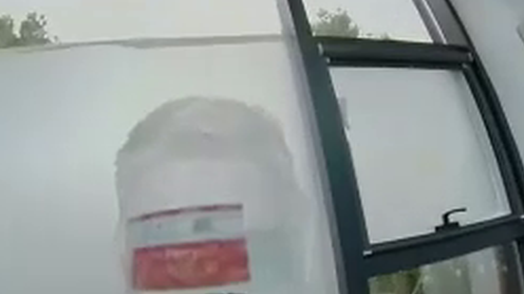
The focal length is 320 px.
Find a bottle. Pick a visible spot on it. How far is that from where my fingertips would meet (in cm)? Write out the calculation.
Where the fingertips would meet: at (239, 285), depth ≈ 11.0 cm
Bottle: at (201, 195), depth ≈ 39.0 cm
Ahead = object depth − fingertip depth = 39.0 − 11.0 = 28.0 cm
Right of the fingertips ≈ -2.7 cm
Down from the fingertips ≈ 1.7 cm
Distance = √(ahead² + right² + down²) = √(28.0² + (-2.7)² + 1.7²) = 28.2 cm
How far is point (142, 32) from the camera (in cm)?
130.2
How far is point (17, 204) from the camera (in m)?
0.988
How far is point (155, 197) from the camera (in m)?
0.401
